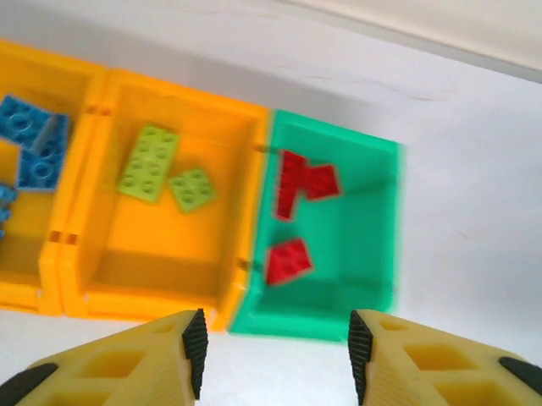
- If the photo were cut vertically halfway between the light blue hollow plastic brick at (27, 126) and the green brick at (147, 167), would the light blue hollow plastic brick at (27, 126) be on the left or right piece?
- left
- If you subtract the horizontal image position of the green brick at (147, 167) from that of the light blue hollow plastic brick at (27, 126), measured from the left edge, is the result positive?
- no
